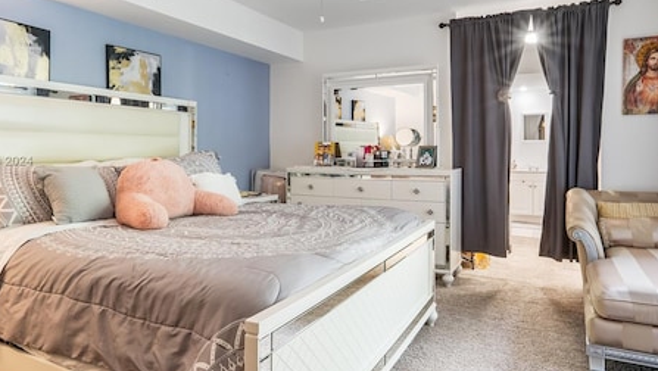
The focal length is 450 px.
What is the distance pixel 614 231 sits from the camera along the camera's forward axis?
3.14m

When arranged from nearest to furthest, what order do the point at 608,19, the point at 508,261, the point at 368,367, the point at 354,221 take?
the point at 368,367
the point at 354,221
the point at 608,19
the point at 508,261

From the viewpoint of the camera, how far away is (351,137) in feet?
15.5

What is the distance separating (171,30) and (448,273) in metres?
3.05

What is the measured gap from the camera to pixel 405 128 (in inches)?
176

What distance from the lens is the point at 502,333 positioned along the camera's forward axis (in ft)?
9.35

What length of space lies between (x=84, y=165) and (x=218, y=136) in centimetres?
176

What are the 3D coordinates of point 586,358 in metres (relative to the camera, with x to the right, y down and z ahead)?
(1.39, 0.93, 2.53)

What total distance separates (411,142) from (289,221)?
7.69 feet

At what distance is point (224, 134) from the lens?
14.4 feet

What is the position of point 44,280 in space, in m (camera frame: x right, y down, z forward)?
(-1.08, 0.36, 1.69)

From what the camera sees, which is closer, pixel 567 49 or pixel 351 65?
pixel 567 49

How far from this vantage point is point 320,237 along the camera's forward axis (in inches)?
80.0

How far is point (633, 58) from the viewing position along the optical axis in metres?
3.57

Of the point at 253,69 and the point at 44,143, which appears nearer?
the point at 44,143

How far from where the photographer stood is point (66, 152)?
2.82m

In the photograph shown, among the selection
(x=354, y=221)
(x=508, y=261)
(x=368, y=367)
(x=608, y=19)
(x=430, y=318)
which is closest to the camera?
(x=368, y=367)

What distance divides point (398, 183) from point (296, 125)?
1592mm

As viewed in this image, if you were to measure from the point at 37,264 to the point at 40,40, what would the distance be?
174cm

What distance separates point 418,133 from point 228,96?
6.33 feet

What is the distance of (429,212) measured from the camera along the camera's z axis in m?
3.81

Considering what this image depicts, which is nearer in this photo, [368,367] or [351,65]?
[368,367]

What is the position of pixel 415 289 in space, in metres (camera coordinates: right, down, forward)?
(0.49, 0.58, 2.57)
